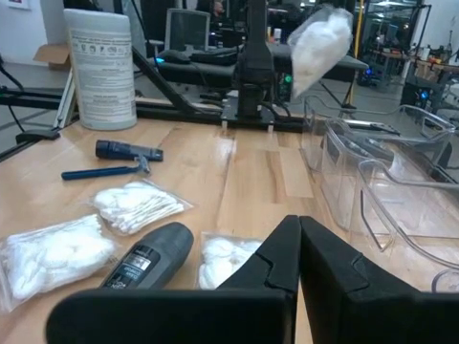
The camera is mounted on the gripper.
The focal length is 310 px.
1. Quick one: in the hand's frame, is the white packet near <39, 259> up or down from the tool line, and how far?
0.106 m down
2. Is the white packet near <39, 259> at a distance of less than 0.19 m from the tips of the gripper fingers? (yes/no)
No
